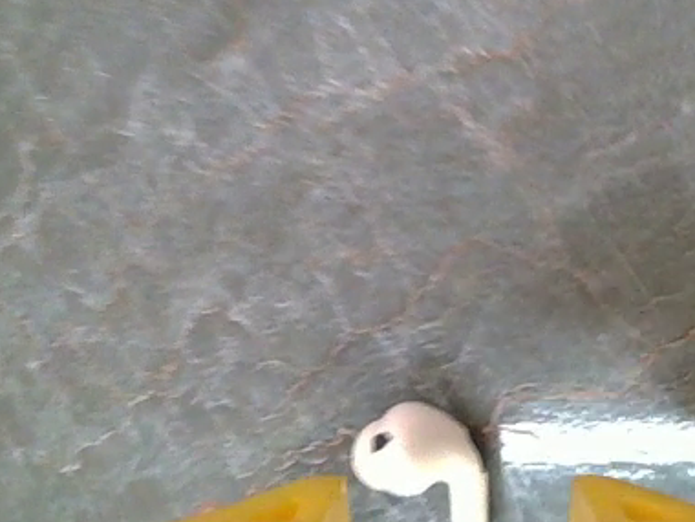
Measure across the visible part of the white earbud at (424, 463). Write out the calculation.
Physical size ≈ 2.6 cm
Edges: (374, 421), (487, 517)
Apparent size = √((487 - 374)² + (517 - 421)²) = 148 px
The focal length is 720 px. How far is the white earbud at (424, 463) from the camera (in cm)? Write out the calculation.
Depth = focal length · physical size / apparent size = 720 · 2.6 / 148 = 12.6 cm
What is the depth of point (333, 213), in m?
0.127
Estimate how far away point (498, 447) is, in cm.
12.3
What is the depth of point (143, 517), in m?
0.187
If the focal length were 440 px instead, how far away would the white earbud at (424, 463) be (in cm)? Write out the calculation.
Depth = focal length · physical size / apparent size = 440 · 2.6 / 148 = 7.7 cm
